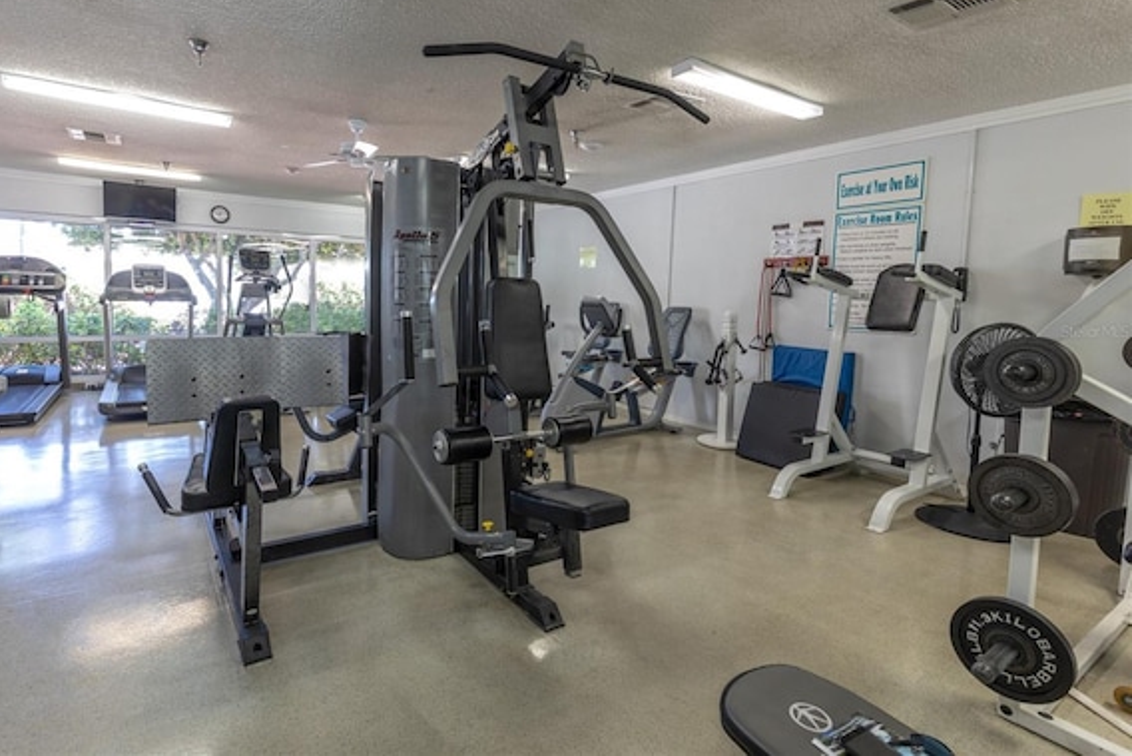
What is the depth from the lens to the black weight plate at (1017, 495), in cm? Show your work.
Edge pixels: (969, 495), (1077, 495)
Actual span across the line of sight ≈ 34.5 cm
Span in pixels = 1077 - 969 = 108 px
Focal length ≈ 550 px
Depth = focal length × actual span / span in pixels = 550 × 34.5 / 108 = 175.7 cm
